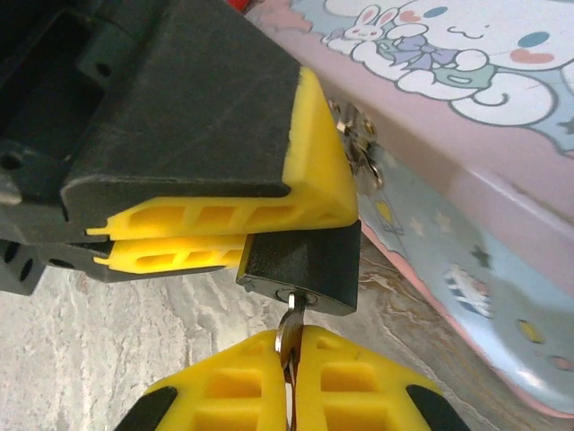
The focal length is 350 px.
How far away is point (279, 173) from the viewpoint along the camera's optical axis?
65mm

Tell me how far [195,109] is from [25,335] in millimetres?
184

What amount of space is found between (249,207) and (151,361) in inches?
4.49

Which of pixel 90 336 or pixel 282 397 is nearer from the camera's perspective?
pixel 282 397

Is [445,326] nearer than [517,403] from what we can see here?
No

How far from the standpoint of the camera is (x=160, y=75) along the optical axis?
0.06 m

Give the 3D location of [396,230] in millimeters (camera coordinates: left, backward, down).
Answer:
(-36, -115, 5)

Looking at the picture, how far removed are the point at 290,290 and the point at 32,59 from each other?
0.07 m

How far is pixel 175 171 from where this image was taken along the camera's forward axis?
0.183ft

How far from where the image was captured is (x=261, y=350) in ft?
0.26

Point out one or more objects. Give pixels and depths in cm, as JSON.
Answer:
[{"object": "padlock", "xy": [300, 264], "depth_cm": 8.5}, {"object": "thin metal key", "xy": [289, 326], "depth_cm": 8.2}]

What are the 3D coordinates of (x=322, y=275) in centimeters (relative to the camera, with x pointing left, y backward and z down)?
(-0.8, -8.6, 1.5)

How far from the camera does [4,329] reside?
0.18 m

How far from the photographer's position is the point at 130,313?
16.8cm

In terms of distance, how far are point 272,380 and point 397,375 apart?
0.02 meters

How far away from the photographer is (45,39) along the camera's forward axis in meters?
0.06

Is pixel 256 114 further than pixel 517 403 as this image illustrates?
No

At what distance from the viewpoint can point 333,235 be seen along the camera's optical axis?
9.1 cm
